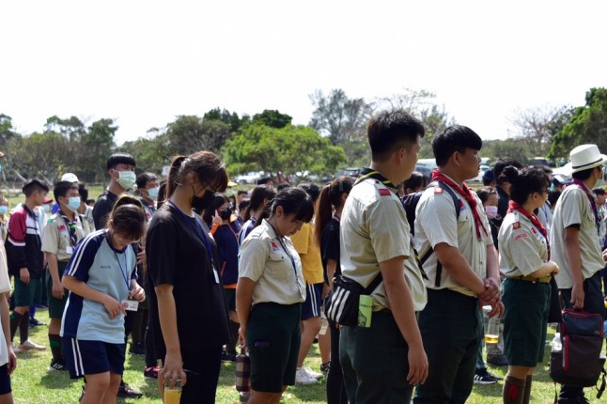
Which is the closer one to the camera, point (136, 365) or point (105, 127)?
point (136, 365)

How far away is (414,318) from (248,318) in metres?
1.76

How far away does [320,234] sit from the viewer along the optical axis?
6399 millimetres

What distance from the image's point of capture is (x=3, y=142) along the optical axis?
57265mm

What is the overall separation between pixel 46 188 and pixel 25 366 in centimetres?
219

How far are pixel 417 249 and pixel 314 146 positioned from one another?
4470 cm

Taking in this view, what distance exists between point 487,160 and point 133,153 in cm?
2719

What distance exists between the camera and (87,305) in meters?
5.39

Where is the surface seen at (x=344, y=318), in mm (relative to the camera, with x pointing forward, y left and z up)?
(3744, -198, -563)

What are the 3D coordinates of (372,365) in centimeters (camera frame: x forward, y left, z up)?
(371, -33, -79)

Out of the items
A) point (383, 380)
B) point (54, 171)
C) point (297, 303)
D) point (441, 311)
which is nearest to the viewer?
point (383, 380)

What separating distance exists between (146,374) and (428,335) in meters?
4.59

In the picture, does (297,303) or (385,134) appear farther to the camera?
(297,303)

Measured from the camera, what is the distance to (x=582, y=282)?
621 cm

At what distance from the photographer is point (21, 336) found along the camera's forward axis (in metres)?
9.83

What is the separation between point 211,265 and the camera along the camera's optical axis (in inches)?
164

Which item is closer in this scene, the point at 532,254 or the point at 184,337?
the point at 184,337

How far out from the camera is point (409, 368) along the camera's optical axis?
12.1 feet

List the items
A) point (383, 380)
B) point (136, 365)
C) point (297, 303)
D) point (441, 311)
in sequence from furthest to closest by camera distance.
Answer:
1. point (136, 365)
2. point (297, 303)
3. point (441, 311)
4. point (383, 380)

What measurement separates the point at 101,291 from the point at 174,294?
1.53 meters

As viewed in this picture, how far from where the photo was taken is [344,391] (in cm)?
594

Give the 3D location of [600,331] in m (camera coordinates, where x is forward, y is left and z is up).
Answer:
(5.93, -2.33, -1.01)

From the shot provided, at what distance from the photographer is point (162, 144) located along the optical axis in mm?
58582
